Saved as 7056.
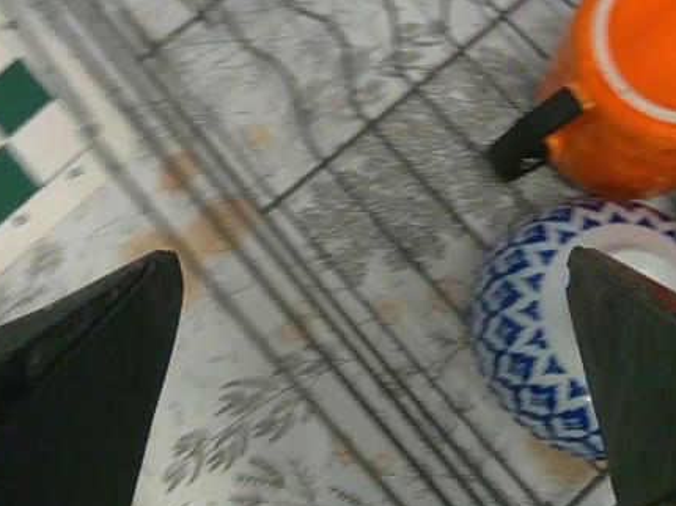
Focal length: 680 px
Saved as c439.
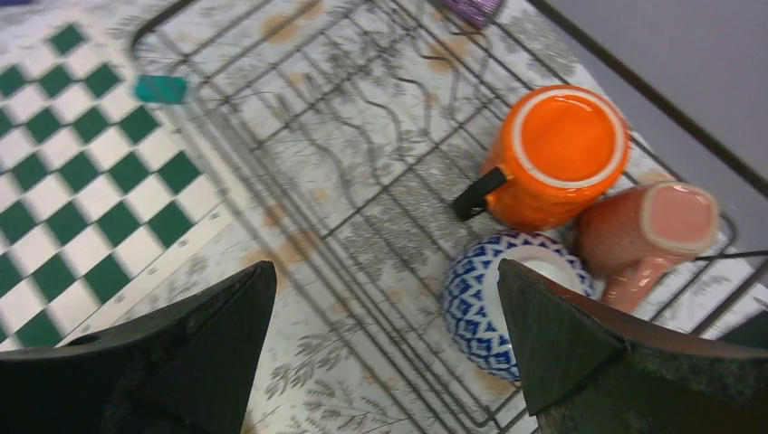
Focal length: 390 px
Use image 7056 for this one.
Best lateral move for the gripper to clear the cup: left.
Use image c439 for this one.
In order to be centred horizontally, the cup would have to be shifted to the left.
